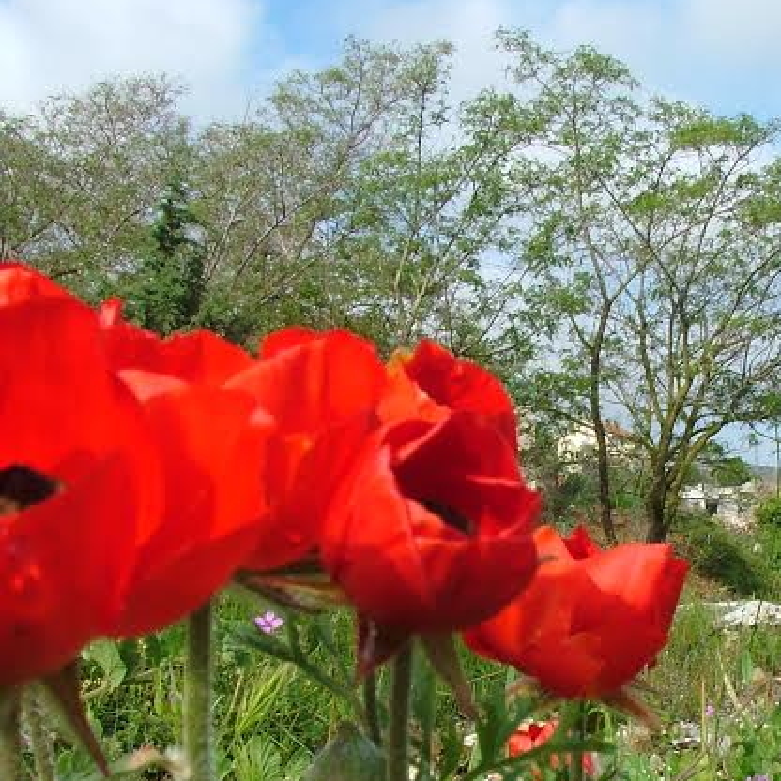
The estimated depth of the red poppy flower at column 196, row 498 from the camera is 0.36 m.
